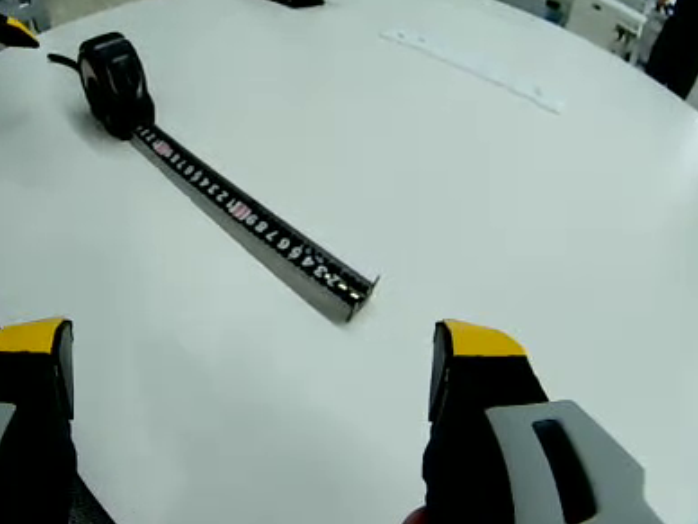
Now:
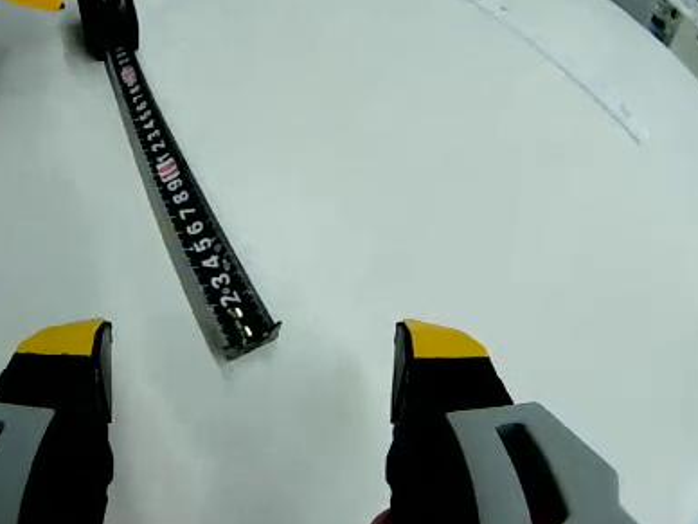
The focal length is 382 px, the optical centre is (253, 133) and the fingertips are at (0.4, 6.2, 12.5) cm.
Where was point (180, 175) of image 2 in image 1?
[253, 211]
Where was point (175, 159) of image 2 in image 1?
[241, 201]
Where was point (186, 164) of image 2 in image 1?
[253, 201]
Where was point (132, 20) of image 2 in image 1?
[148, 103]
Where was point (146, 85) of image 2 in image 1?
[186, 152]
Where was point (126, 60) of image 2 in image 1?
[153, 136]
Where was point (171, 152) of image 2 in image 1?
[235, 196]
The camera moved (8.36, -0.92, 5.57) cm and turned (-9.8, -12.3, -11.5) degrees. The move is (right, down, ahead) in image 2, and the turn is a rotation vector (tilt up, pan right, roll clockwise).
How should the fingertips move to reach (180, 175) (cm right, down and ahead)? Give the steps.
Match in image 1: (253, 211)
Lens distortion: small
Without the rotation = (253, 211) rotated by (9.8, 12.3, 11.5) degrees = (326, 152)
Shift in x = 326 - 180 = 146 px
Pixels from centre = 326 - 253 = 73 px
Depth = (focal length * move right - pixels from centre * move ahead) / shift = (382 * 8.36 - 73 * 5.57) / 146 = (3193.52 - 406.61) / 146 = 2786.91 / 146 = 19.1 cm
Right of the camera = (x - centre x) * depth / focal length = (180 - 253) * 19.1 / 382 = -3.7 cm
Down from the camera = (y - centre y) * depth / focal length = (175 - 133) * 19.1 / 382 = 2.1 cm
From the fingertips = (right, down, depth) - fingertips = (-3.7, 2.1, 19.1) - (0.4, 6.2, 12.5) = (-4.1, -4.1, 6.6) cm
Between the fingers? no
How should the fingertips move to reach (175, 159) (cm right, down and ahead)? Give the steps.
Match in image 1: (241, 201)
Lens distortion: small
Without the rotation = (241, 201) rotated by (9.8, 12.3, 11.5) degrees = (316, 140)
Shift in x = 316 - 175 = 141 px
Pixels from centre = 316 - 253 = 63 px
Depth = (focal length * move right - pixels from centre * move ahead) / shift = (382 * 8.36 - 63 * 5.57) / 141 = (3193.52 - 350.91) / 141 = 2842.61 / 141 = 20.2 cm
Right of the camera = (x - centre x) * depth / focal length = (175 - 253) * 20.2 / 382 = -4.1 cm
Down from the camera = (y - centre y) * depth / focal length = (159 - 133) * 20.2 / 382 = 1.4 cm
From the fingertips = (right, down, depth) - fingertips = (-4.1, 1.4, 20.2) - (0.4, 6.2, 12.5) = (-4.5, -4.8, 7.7) cm
Between the fingers? no
